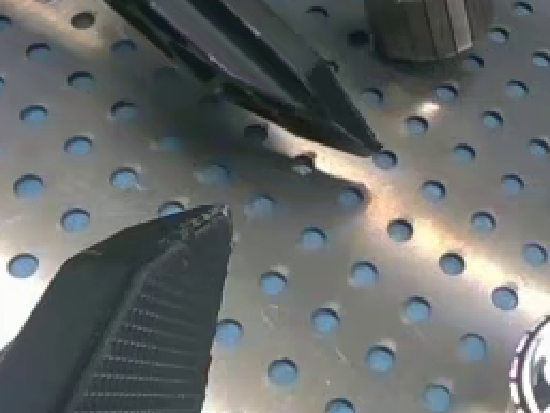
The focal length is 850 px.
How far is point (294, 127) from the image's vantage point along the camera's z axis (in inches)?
8.61

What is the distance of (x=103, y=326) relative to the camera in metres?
0.07

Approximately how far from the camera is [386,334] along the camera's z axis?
0.679ft

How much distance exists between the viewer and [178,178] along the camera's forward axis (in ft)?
0.75

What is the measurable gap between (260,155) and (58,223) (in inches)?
2.09

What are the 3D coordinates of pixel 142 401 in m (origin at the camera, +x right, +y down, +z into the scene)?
(-0.011, 0.017, 0.080)

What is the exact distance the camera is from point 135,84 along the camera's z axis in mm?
245

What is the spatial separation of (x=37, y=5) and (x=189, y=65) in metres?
0.08

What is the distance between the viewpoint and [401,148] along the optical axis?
0.24 metres

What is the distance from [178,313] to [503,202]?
0.518 feet

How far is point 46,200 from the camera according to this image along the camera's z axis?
224 millimetres

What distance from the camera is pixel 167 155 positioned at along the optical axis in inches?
9.12

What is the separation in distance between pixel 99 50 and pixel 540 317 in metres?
0.14

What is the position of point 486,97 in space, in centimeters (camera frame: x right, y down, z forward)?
(6.4, -3.3, 24.9)

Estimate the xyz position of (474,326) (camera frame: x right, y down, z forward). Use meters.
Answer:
(0.049, 0.030, 0.208)

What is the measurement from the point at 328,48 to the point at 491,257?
3.27 inches

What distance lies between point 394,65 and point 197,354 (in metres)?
0.17

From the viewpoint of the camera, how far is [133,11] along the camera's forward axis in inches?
7.76
